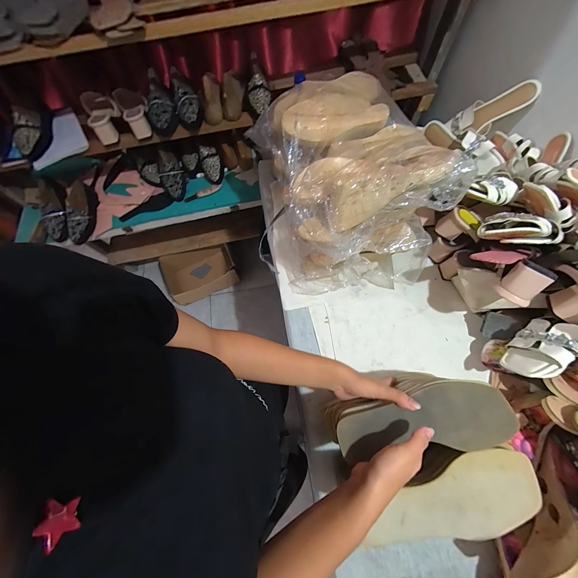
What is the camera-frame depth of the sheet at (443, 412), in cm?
34.3
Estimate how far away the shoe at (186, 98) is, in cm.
77.5
